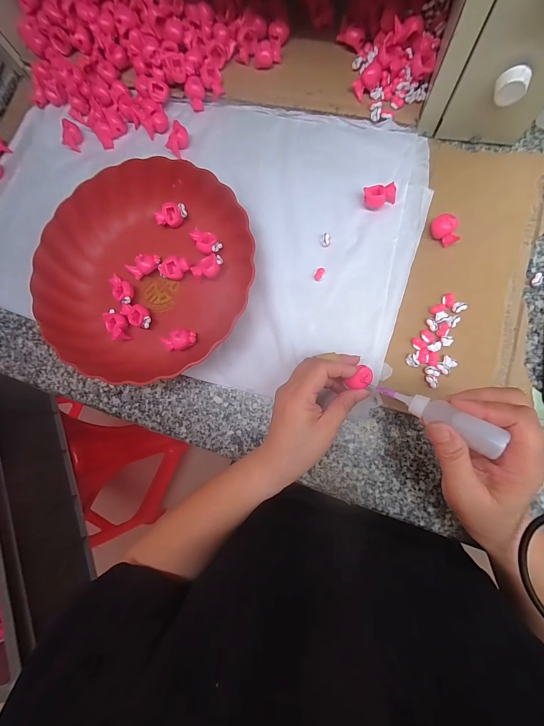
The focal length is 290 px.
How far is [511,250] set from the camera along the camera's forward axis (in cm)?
31.0

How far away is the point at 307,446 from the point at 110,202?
0.356 metres

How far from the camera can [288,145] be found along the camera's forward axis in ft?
1.157

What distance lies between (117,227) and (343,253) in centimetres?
27.6

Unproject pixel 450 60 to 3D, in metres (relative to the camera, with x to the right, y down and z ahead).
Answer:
(0.163, -0.276, 0.268)

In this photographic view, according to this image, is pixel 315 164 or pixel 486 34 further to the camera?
pixel 315 164

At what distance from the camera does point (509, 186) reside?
1.041ft

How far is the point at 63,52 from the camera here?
1.292 ft

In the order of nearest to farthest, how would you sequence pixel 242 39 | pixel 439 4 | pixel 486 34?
pixel 486 34, pixel 439 4, pixel 242 39

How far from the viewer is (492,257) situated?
310 millimetres

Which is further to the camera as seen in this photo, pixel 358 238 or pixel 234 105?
pixel 234 105

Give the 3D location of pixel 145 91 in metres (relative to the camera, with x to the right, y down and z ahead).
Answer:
(-0.160, -0.344, 0.371)

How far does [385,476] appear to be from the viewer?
0.302 m

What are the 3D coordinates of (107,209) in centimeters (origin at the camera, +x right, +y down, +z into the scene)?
(-19.6, -18.3, 35.0)

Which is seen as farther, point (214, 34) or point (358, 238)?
point (214, 34)

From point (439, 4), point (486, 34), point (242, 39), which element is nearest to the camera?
point (486, 34)

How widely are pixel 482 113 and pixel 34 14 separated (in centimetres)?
57.2

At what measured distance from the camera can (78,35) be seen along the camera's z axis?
1.202ft

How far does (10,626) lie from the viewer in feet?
1.369

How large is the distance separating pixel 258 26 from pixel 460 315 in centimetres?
41.5

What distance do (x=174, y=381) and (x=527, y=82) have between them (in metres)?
0.436

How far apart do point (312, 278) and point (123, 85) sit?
359 mm

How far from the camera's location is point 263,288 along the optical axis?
0.328m
